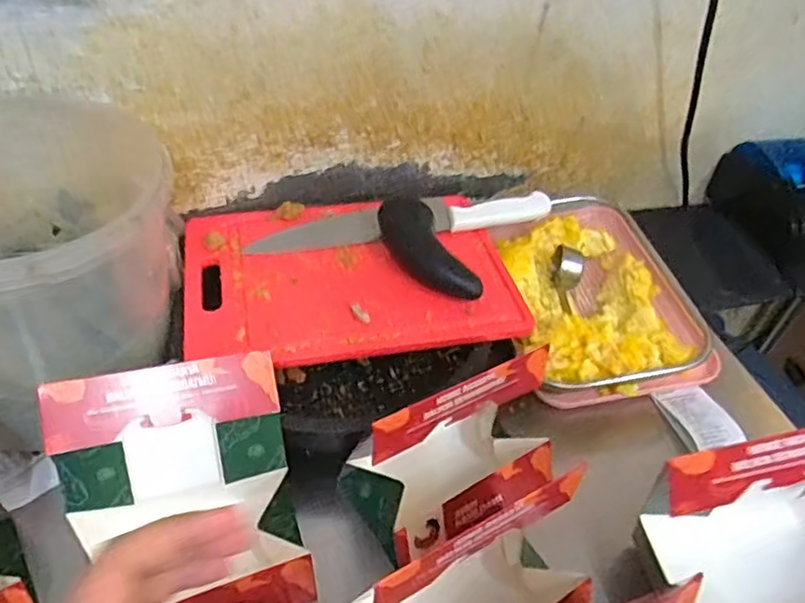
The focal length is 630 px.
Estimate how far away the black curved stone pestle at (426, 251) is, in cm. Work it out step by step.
Edge pixels: (396, 196), (465, 300)
Real span ≈ 13.6 cm
Apparent span = √((465 − 396)² + (300 − 196)²) = 125 px
Depth = focal length × real span ÷ apparent span = 630 × 13.6 ÷ 125 = 68.5 cm
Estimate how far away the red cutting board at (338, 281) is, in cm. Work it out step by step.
Edge pixels: (183, 312), (515, 284)
Real span ≈ 36.8 cm
Apparent span = √((515 − 183)² + (312 − 284)²) = 333 px
Depth = focal length × real span ÷ apparent span = 630 × 36.8 ÷ 333 = 69.6 cm
